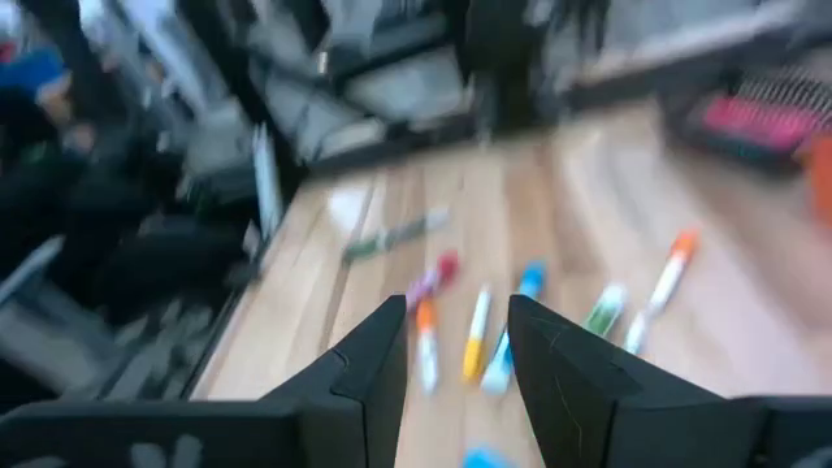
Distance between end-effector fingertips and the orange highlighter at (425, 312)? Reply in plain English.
The orange highlighter at (425, 312) lies roughly 269 millimetres from the fingertips.
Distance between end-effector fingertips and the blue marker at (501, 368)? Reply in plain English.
The blue marker at (501, 368) lies roughly 215 millimetres from the fingertips.
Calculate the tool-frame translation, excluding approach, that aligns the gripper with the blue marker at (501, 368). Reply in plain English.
To center the blue marker at (501, 368) on the tool axis, the gripper moves 49 millimetres right and 141 millimetres down.
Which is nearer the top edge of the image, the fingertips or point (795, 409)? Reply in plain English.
The fingertips are nearer the top of the image than point (795, 409).
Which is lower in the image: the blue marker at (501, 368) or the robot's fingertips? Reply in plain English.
The blue marker at (501, 368) is lower in the image.
